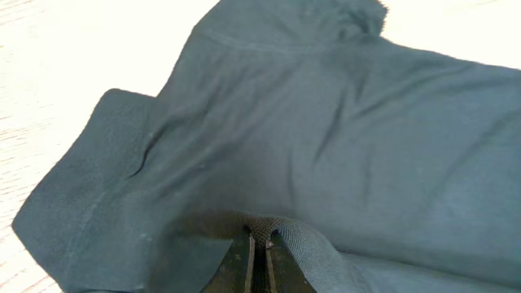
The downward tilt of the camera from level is 75 degrees.
